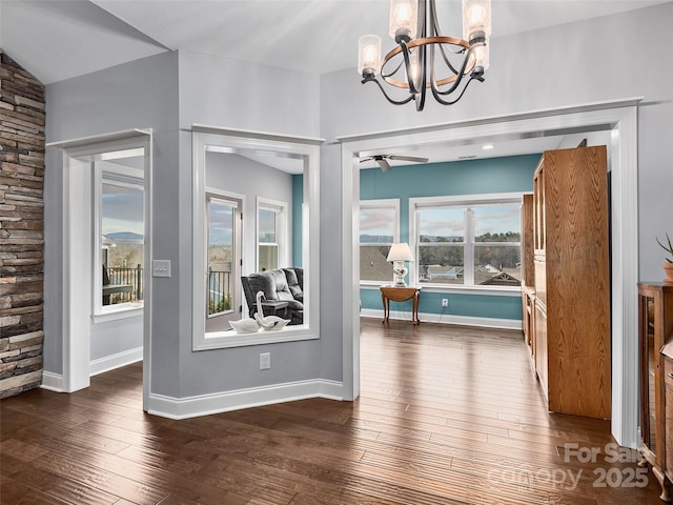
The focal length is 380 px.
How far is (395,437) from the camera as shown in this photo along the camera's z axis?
2.52 meters

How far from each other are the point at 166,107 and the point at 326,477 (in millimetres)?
2780

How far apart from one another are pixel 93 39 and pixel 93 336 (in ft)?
8.98

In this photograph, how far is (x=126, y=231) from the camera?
174 inches

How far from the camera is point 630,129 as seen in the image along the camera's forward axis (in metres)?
2.36

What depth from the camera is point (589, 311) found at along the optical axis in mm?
2811

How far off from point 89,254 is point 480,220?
5485mm

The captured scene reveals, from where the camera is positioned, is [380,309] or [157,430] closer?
[157,430]

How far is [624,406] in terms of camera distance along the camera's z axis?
7.80ft

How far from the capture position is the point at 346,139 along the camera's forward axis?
10.2 feet

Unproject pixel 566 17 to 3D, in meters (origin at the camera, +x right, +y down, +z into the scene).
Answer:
(1.50, -1.53, 2.47)

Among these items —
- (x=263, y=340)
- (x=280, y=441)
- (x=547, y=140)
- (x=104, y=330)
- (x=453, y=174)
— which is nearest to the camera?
(x=280, y=441)

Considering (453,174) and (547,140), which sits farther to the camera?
(453,174)

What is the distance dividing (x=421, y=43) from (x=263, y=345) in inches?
94.8

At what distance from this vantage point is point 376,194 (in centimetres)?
682

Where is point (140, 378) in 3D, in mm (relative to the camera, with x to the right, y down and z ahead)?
(-1941, 1244, 3748)

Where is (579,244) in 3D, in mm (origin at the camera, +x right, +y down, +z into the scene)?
(1822, -59, 2834)

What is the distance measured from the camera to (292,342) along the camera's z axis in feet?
10.4

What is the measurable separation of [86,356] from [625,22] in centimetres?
493

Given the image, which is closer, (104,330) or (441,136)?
(441,136)

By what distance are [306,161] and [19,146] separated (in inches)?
98.4

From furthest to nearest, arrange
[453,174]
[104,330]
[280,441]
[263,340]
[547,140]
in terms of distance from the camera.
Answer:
[453,174]
[547,140]
[104,330]
[263,340]
[280,441]

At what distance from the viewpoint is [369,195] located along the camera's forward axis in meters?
6.88
